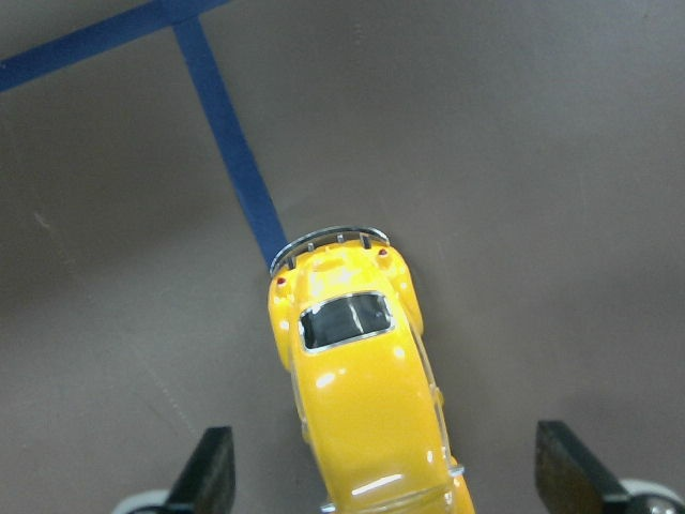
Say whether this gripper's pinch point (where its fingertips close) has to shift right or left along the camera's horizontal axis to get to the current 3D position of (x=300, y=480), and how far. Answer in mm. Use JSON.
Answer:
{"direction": "left", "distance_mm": 28}

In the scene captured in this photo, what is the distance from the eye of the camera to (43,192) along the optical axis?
0.583ft

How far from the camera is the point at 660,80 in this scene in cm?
17.8

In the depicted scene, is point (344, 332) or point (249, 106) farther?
point (249, 106)

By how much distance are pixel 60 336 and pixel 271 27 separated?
0.441ft

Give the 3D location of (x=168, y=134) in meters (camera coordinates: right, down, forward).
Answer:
(-0.063, -0.044, 0.177)

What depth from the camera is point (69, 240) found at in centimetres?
17.8

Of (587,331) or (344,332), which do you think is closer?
(344,332)

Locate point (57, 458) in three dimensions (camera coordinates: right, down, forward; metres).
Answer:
(-0.105, 0.074, 0.181)

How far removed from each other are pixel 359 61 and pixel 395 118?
0.078 feet

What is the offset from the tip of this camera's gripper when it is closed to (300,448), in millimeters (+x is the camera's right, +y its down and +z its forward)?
(-28, 12, 22)

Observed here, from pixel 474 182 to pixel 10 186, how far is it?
16.6 cm

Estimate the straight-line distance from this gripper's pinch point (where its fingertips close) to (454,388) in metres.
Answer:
0.037

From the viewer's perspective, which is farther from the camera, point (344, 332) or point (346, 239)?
point (346, 239)

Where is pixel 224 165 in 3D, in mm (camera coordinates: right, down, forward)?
(-43, -33, 178)

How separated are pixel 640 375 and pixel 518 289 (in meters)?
0.055

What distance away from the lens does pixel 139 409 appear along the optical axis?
0.181m

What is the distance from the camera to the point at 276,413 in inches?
7.13

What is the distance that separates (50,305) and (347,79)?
13.4 cm

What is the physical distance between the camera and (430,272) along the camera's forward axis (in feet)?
0.590

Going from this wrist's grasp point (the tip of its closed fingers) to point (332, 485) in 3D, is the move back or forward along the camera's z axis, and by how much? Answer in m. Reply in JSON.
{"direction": "back", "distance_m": 0.021}

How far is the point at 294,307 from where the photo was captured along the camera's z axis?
148 mm

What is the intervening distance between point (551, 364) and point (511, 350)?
16 millimetres

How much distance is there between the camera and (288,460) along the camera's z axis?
18.2 centimetres

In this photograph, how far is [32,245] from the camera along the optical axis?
178 millimetres
